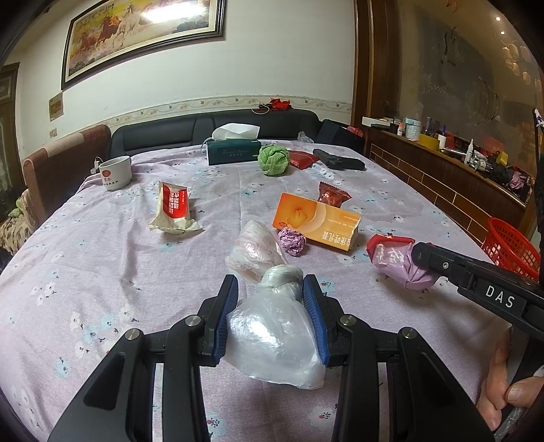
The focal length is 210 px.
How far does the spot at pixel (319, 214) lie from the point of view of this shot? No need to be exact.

~0.25 m

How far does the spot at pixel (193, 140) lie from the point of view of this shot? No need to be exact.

~1.40 m

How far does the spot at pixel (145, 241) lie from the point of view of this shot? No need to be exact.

~0.24 m

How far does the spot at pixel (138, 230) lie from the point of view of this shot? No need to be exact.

~0.26 m

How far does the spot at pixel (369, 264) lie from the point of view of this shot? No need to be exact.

~0.22 m

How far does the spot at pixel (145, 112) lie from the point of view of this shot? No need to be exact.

~1.43 m

